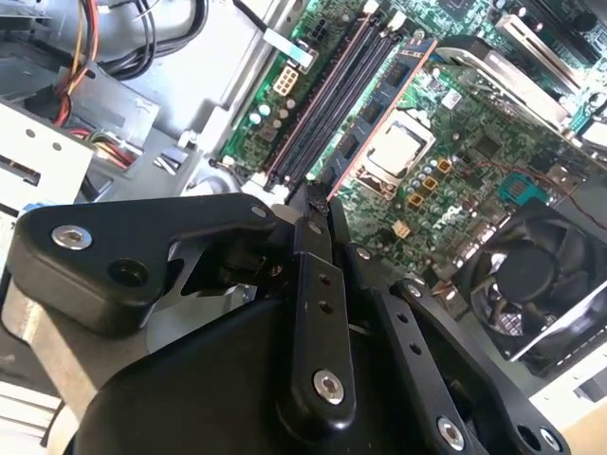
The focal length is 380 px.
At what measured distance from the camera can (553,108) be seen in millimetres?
235

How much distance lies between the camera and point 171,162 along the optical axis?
0.960 ft

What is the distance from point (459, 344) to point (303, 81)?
0.23 meters

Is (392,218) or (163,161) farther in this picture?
(392,218)

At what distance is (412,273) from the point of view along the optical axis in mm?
376

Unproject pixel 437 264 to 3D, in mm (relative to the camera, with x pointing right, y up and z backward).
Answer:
(130, -37, -360)

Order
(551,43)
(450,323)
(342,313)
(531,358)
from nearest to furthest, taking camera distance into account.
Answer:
(342,313) < (450,323) < (531,358) < (551,43)

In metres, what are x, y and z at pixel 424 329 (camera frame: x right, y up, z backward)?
(0.034, -0.029, -0.105)

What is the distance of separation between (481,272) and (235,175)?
0.21 m

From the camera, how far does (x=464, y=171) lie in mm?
326

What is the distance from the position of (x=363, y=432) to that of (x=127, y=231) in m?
0.06

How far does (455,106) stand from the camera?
11.78 inches

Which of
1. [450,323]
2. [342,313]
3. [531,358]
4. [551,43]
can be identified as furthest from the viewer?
[551,43]

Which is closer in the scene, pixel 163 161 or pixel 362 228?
pixel 163 161

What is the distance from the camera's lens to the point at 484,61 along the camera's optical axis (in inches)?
8.61

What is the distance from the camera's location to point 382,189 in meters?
0.33

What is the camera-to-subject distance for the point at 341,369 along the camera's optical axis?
6.8cm

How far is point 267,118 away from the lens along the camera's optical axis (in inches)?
11.41

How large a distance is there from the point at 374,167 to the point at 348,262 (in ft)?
0.68

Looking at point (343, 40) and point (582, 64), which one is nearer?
point (343, 40)

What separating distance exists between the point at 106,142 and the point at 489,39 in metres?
0.29

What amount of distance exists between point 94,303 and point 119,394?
0.02 m

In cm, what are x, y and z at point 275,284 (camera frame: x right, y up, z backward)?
(-0.8, -1.6, -10.6)
